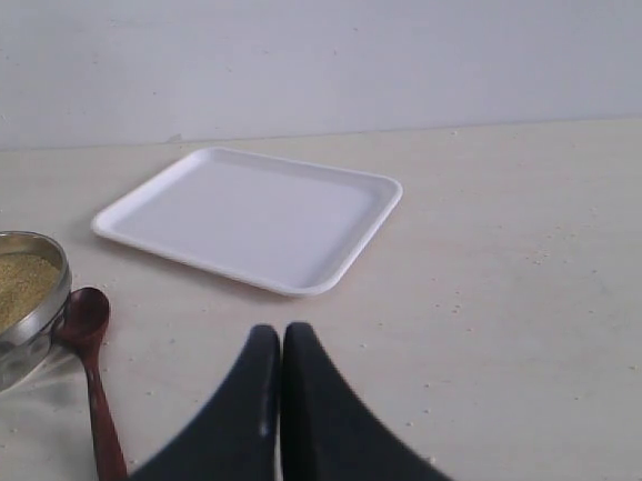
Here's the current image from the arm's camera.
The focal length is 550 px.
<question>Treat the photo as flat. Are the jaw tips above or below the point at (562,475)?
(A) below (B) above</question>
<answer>B</answer>
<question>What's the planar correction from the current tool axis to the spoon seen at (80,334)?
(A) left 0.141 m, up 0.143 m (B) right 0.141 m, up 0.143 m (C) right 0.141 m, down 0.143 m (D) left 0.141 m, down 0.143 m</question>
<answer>D</answer>
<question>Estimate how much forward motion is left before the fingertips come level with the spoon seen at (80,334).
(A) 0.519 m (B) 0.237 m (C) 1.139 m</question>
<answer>B</answer>
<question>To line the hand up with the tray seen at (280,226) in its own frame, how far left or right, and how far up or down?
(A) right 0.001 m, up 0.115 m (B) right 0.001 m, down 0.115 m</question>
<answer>B</answer>
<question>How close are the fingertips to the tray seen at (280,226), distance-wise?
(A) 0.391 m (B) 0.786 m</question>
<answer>A</answer>
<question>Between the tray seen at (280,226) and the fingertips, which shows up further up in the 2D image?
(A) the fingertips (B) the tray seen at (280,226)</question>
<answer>B</answer>
